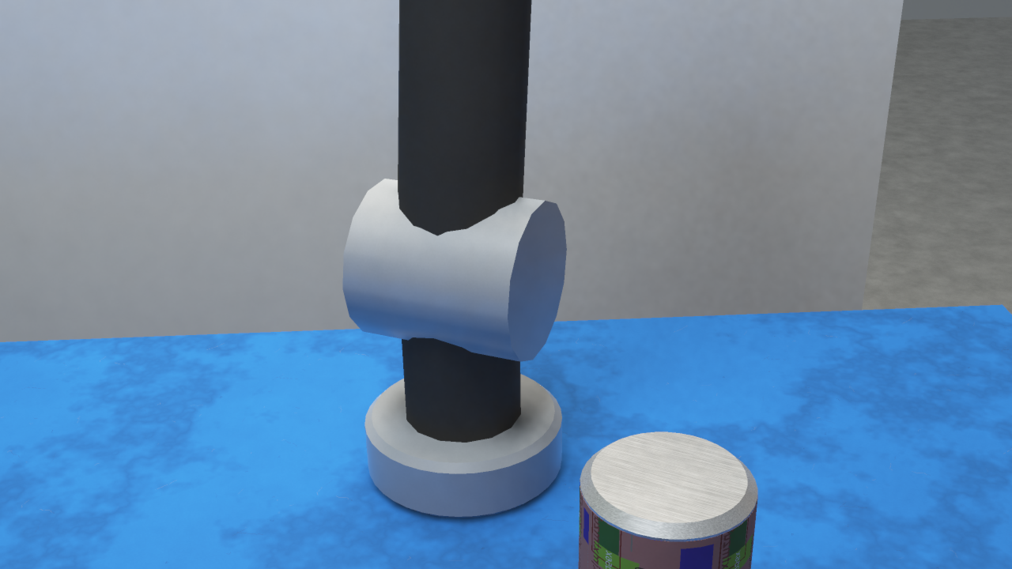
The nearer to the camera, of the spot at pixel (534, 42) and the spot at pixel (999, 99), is the spot at pixel (534, 42).
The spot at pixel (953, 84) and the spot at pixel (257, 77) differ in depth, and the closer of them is the spot at pixel (257, 77).
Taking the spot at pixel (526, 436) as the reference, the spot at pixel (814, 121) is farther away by 43.8 cm.
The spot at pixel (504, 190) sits 56.2 cm from the camera.
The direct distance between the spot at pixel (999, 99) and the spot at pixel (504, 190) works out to 387.5 cm.
